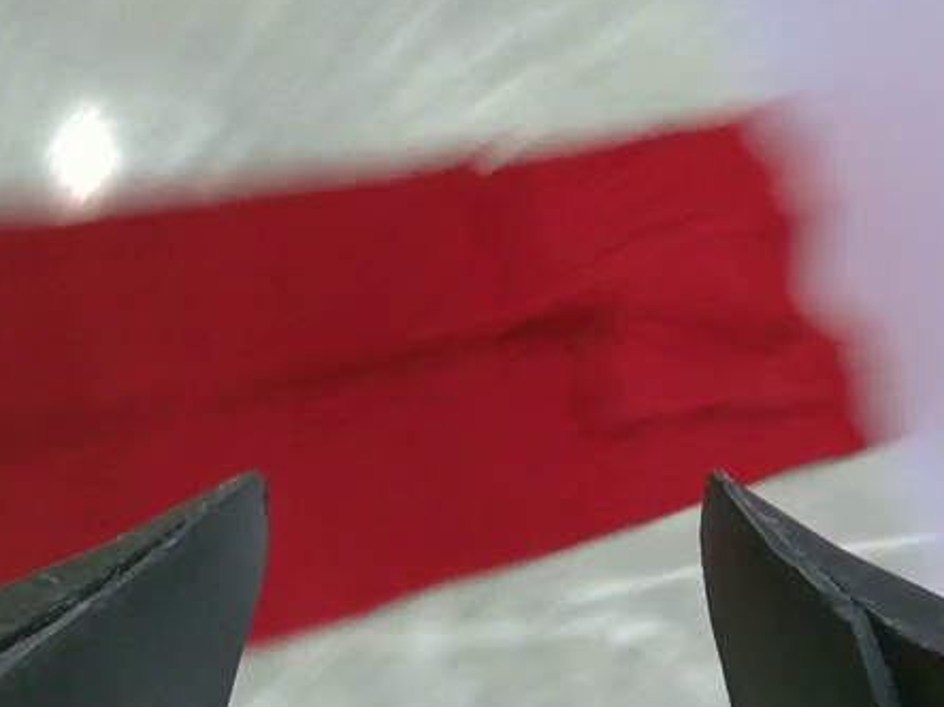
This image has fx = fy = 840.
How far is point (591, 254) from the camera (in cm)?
55.4
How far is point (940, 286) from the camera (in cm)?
57.8
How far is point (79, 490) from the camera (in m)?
0.39
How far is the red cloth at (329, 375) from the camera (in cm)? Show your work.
Real span ≈ 23.7 cm
Edges: (307, 192), (358, 610)
Span in the image = √((358 - 307)² + (610 - 192)²) = 421 px
Depth = focal length × real span / span in the image = 840 × 23.7 / 421 = 47.3 cm
